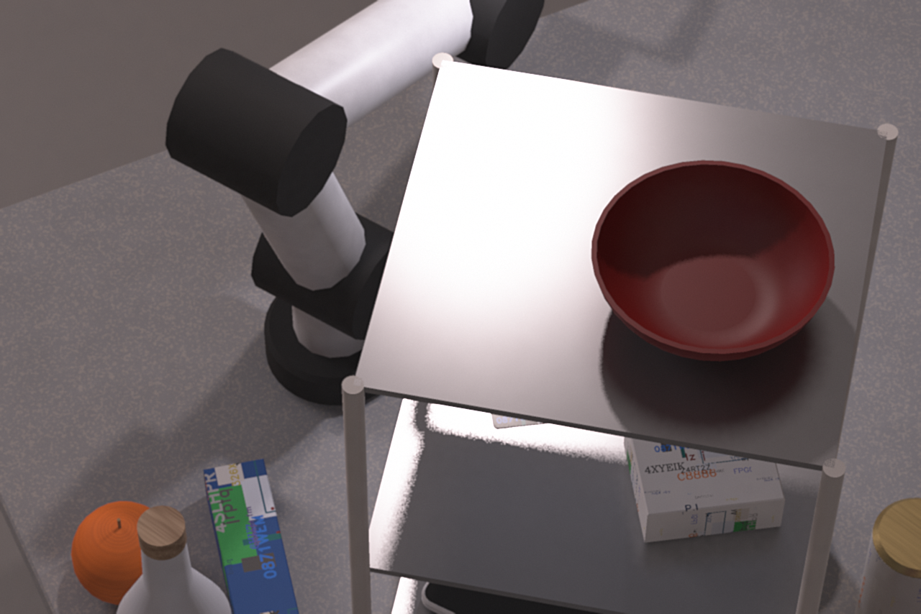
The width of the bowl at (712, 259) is 0.13 m.
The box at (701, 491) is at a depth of 1.81 m.
